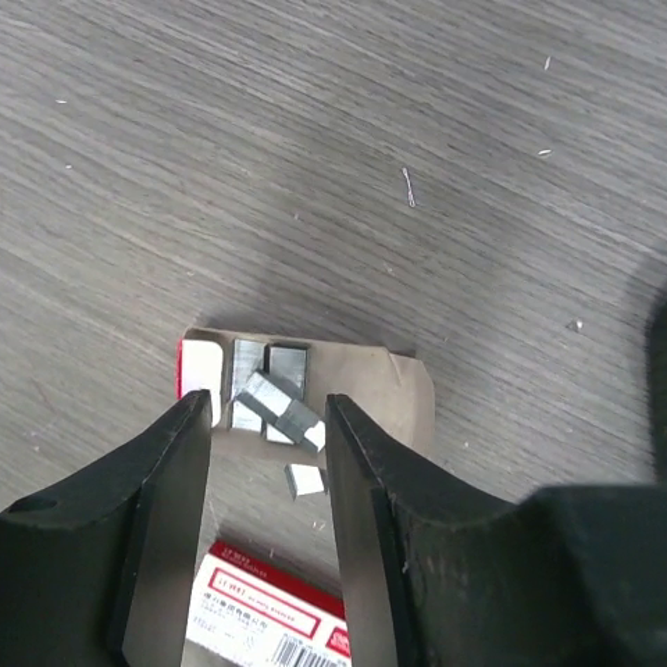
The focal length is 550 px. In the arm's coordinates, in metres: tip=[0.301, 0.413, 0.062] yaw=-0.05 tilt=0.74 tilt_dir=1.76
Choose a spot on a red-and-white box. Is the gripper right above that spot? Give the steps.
Red-and-white box: pixel (259, 617)
Going straight down, the gripper lands at: (292, 373)
Error right in the image ≈ -0.010 m
Error up in the image ≈ -0.092 m
Image right, in the arm's axes = (cos(yaw), sin(yaw)) = (cos(-0.05), sin(-0.05)) = (0.999, -0.050)
Image up, in the arm's axes = (-sin(yaw), cos(yaw)) = (0.050, 0.999)
Move = error right · image right + error up · image up = -0.010 · (0.999, -0.050) + (-0.092) · (0.050, 0.999) = (-0.015, -0.091) m
Goal = tip + move = (0.301, 0.413) + (-0.015, -0.091) = (0.286, 0.322) m
Length of the move = √((-0.015)² + (-0.091)²) = 0.092 m
Lined up (within 0.02 m)? 0.092 ≥ 0.02, so no
